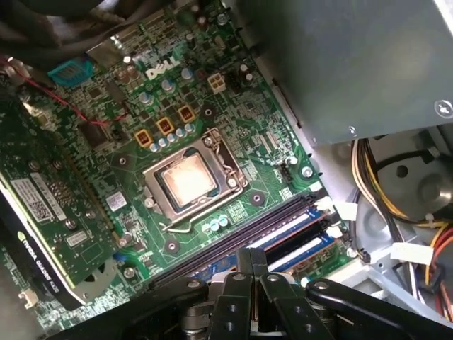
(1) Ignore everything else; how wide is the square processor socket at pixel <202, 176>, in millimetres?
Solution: 47 mm
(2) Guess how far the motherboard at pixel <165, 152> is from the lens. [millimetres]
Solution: It's 210 mm away.
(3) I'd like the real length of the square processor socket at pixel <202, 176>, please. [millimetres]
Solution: I'd say 68 mm.
